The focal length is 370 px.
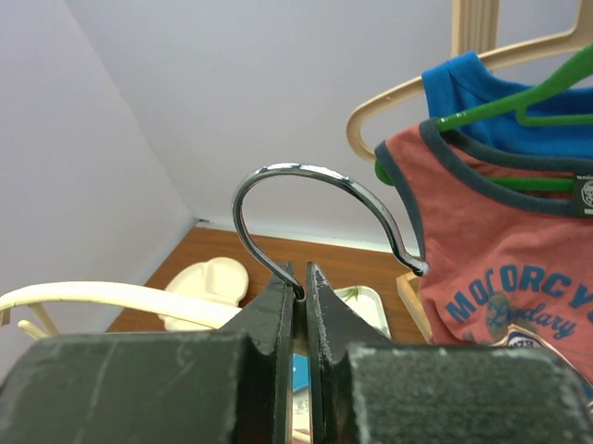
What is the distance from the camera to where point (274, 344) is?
70mm

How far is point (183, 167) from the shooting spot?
0.95m

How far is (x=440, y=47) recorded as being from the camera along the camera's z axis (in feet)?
1.71

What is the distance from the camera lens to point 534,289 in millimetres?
368

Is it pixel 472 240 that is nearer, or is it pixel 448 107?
pixel 448 107

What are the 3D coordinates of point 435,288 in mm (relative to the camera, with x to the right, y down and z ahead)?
(154, 71, 424)

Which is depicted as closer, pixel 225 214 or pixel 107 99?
pixel 107 99

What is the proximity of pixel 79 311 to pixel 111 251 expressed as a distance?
0.15m

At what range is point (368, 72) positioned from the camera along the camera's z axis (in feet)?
1.93

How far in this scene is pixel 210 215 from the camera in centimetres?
105.8

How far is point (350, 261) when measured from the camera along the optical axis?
31.79 inches

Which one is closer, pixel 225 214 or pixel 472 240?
pixel 472 240

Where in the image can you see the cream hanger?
(111, 301)

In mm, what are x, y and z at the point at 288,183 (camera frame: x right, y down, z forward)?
(-35, -101, 834)

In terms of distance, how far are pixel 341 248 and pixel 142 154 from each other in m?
0.56

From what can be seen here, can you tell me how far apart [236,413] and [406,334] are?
2.165ft

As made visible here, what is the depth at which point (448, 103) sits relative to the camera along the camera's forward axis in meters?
0.34

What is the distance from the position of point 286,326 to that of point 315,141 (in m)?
0.67
